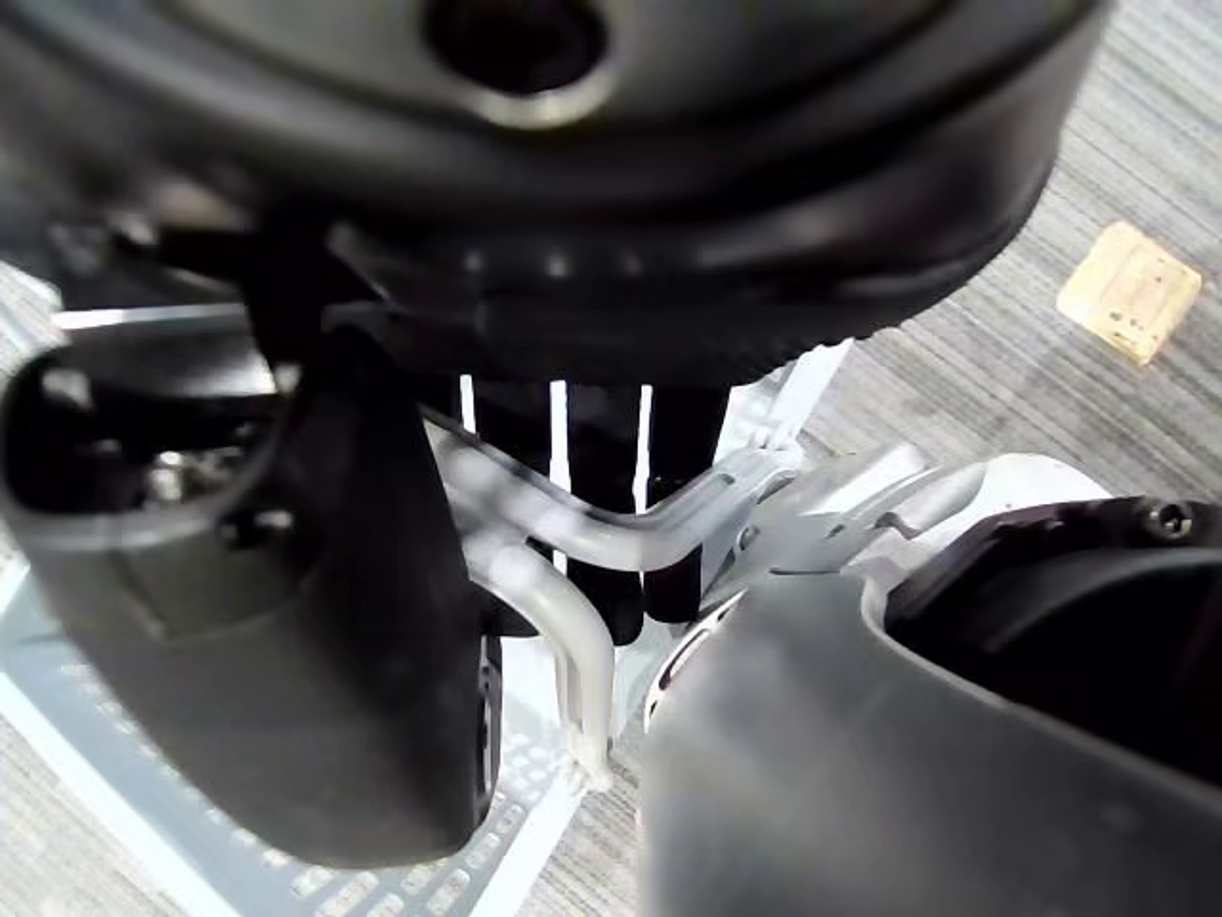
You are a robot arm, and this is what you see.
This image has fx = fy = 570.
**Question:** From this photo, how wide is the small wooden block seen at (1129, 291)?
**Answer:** Maybe 11.4 cm.

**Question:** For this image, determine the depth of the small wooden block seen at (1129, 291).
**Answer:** Somewhere near 58.3 cm.

